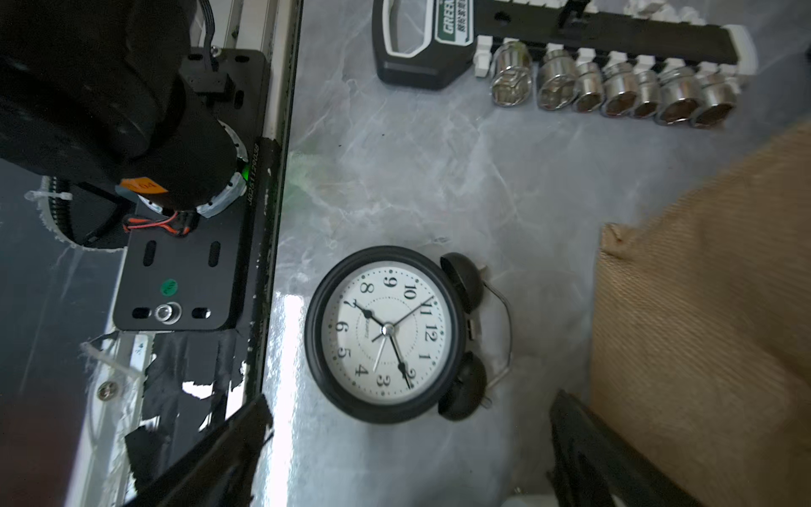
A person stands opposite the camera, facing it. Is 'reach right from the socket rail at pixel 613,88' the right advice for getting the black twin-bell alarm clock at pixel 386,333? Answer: yes
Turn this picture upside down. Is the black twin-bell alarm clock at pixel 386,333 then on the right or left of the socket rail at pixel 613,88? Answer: right
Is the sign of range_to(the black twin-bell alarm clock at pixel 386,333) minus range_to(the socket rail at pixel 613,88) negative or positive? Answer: negative
